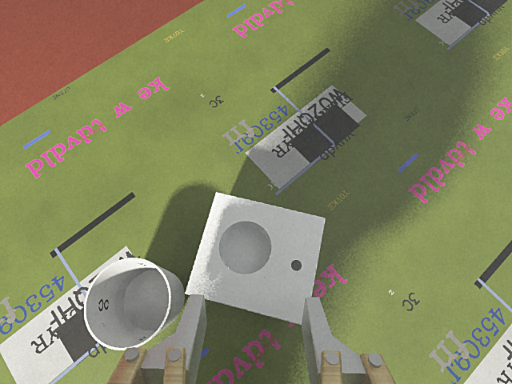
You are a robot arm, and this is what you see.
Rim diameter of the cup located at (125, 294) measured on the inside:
1.7in
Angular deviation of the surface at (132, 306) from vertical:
90 degrees
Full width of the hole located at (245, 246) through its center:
1.2in
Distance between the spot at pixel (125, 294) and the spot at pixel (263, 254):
3.7in
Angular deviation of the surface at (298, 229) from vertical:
90 degrees
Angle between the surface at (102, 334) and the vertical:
5 degrees
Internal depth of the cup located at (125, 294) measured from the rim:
1.5in
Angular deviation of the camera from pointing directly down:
18 degrees
